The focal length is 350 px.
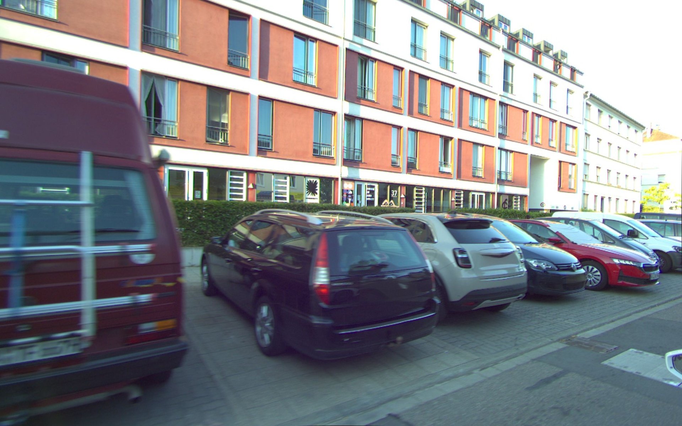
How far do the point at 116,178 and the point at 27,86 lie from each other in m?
0.76

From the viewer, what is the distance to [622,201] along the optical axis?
150 ft

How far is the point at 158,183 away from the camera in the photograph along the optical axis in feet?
8.56

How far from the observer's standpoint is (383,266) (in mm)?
3372

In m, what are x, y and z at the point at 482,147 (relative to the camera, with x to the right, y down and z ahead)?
(10.60, -5.02, 26.69)

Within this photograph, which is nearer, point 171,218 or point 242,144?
point 171,218

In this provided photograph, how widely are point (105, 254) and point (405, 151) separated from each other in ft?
69.3

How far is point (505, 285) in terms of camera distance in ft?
16.5

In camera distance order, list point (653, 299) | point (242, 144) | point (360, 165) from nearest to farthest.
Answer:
point (653, 299), point (242, 144), point (360, 165)

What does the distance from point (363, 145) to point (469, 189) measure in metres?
10.1

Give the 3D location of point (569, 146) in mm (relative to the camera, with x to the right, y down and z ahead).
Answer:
(22625, -6632, 34939)

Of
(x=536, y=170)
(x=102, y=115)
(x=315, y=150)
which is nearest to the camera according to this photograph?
(x=102, y=115)

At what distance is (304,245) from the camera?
3324mm

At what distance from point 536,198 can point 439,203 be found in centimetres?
1445

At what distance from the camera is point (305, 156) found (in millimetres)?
18197

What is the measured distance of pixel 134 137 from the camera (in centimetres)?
265

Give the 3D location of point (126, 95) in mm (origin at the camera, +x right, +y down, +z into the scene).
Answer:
(-1717, -914, 2772)

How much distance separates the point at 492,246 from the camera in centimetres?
499

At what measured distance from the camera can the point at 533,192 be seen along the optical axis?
33179 mm

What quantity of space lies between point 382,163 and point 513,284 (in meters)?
16.6

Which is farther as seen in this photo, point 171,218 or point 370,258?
point 370,258

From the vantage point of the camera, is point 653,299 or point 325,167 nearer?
point 653,299

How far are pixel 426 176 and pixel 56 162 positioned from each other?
22441 millimetres
